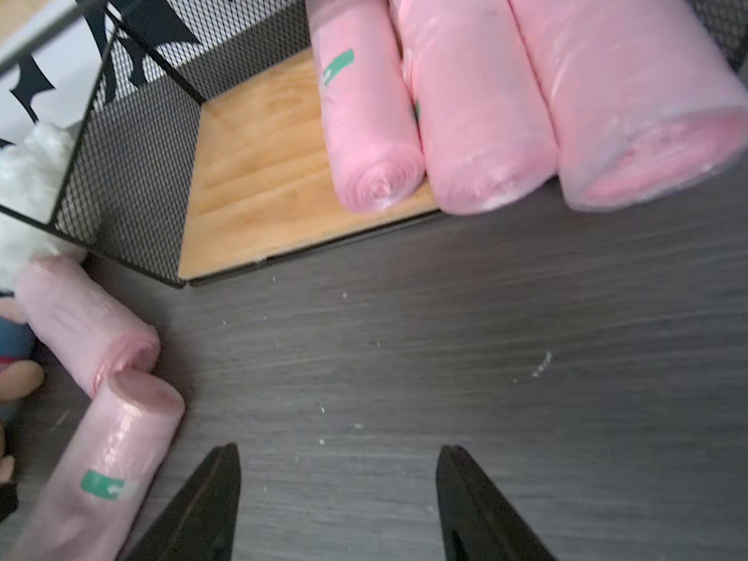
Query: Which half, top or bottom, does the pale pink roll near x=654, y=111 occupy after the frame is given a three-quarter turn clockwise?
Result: Top.
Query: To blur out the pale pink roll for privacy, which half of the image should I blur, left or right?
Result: Right.
